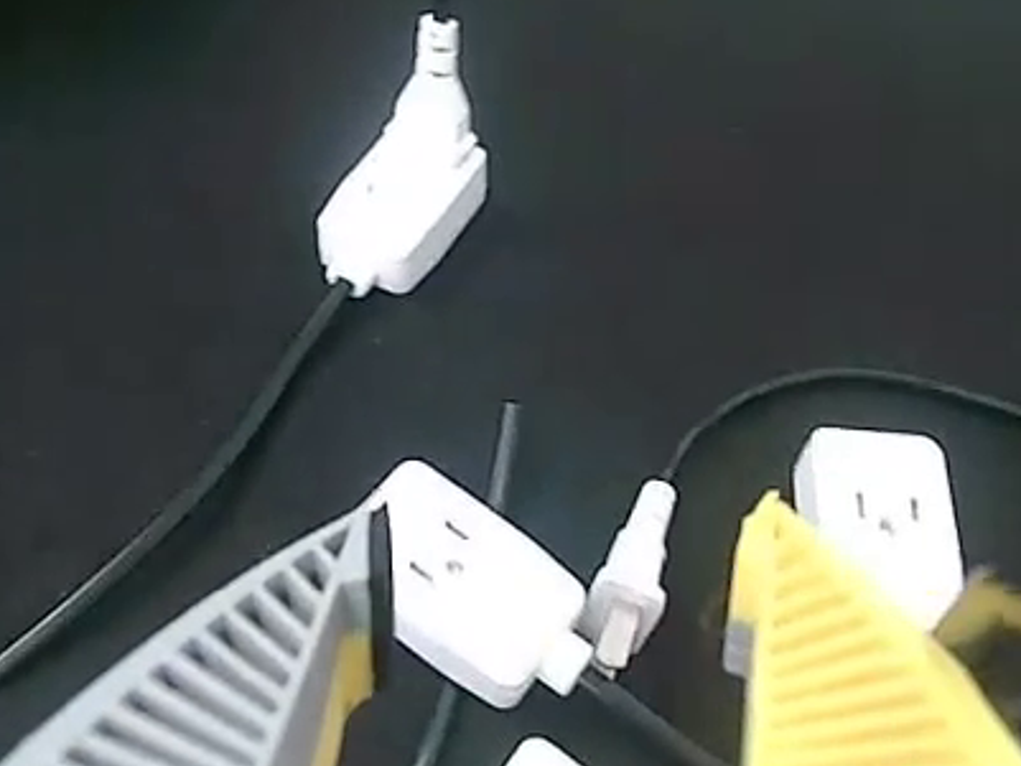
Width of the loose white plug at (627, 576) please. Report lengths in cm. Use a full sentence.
The real-world width of the loose white plug at (627, 576) is close to 1.3 cm.
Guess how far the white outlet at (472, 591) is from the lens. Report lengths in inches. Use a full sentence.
The distance between the lens and the white outlet at (472, 591) is 9.3 in.
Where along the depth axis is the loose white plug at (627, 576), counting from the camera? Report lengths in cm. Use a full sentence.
Looking through the camera, the loose white plug at (627, 576) is about 24.1 cm away.
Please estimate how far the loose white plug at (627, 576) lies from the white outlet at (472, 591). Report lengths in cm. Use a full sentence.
The vector from the loose white plug at (627, 576) to the white outlet at (472, 591) has a length of 3.3 cm.
